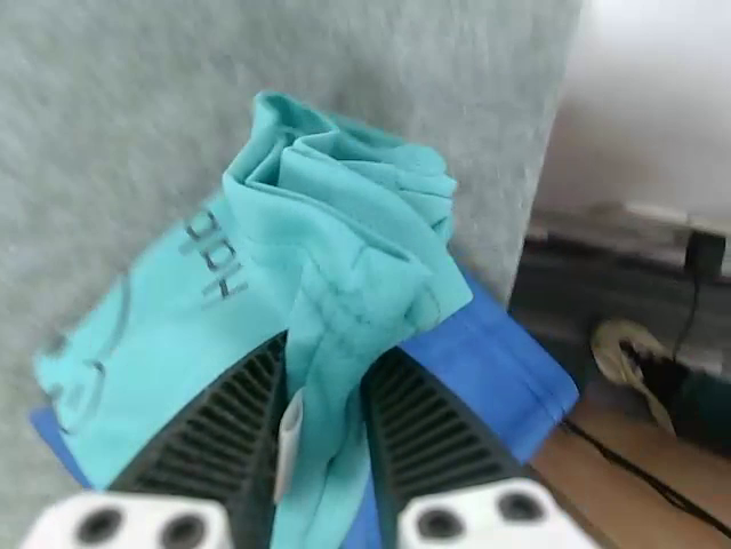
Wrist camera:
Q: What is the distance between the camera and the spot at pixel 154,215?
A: The spot at pixel 154,215 sits about 22.6 centimeters away.
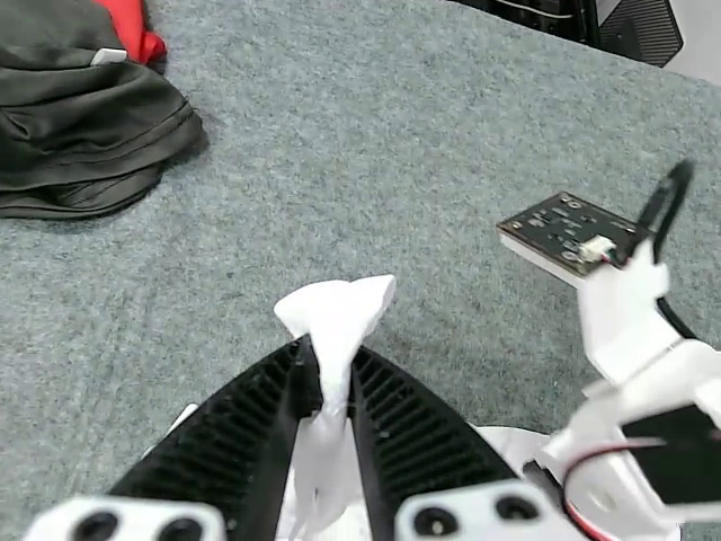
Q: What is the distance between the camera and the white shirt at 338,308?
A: The white shirt at 338,308 sits about 14.4 centimeters away.
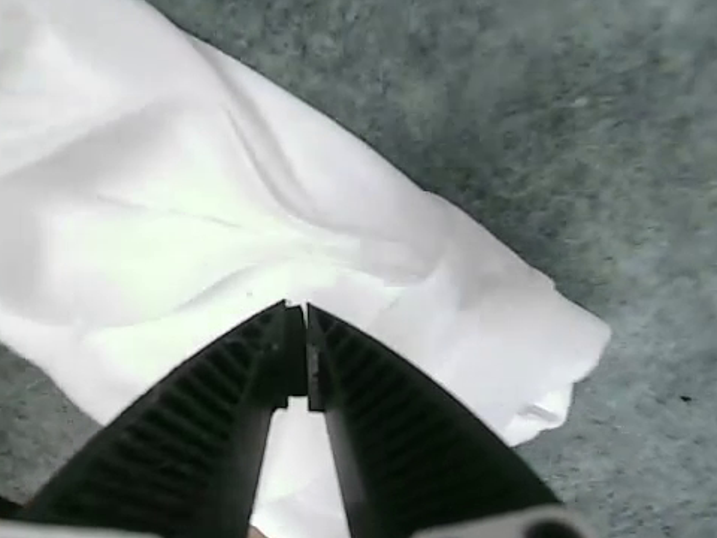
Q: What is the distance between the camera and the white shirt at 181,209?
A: The white shirt at 181,209 sits about 13.7 centimeters away.
